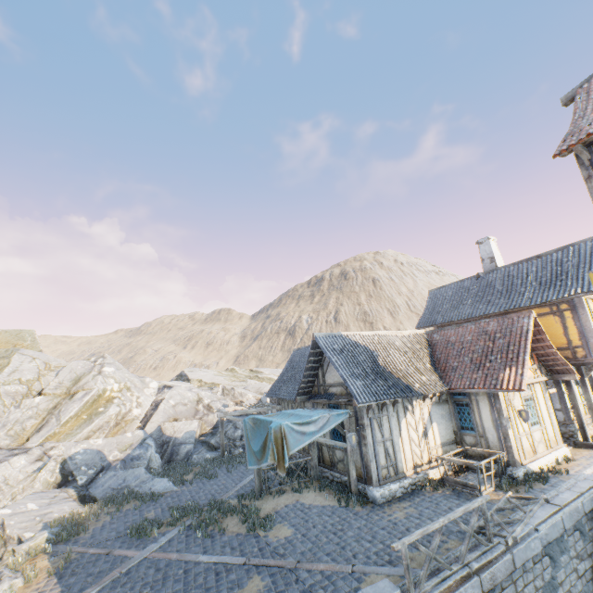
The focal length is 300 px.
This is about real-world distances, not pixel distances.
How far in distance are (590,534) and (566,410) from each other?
7.21 meters

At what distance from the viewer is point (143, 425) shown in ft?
65.5

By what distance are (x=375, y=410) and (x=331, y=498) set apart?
3.71 metres

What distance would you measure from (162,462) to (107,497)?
5.61m

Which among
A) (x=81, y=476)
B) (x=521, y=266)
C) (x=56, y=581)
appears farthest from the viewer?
(x=521, y=266)

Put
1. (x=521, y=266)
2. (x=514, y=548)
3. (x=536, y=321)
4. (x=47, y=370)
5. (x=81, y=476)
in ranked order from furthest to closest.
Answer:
(x=47, y=370) > (x=521, y=266) > (x=81, y=476) > (x=536, y=321) > (x=514, y=548)

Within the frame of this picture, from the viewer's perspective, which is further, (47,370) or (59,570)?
(47,370)

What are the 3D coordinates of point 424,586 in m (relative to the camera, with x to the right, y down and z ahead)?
(2.68, 6.05, 6.20)

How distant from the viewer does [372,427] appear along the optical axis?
11.5 m

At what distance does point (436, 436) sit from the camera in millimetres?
13086

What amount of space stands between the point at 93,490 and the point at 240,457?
719cm

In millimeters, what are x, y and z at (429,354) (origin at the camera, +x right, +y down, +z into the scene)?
(7056, 3073, 15734)

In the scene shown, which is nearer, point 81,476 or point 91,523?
point 91,523

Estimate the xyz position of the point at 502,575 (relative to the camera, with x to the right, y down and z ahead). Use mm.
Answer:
(4818, 6529, 6930)

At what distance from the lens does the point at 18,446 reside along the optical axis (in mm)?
16422

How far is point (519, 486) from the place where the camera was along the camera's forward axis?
10742 mm

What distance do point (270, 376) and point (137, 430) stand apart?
19.1 metres

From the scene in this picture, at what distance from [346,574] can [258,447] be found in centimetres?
494

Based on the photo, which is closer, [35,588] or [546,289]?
[35,588]

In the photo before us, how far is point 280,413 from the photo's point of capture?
13211 millimetres

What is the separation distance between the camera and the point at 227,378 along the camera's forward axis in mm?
34469

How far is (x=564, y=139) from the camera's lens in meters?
8.55

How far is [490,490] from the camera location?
34.7 feet
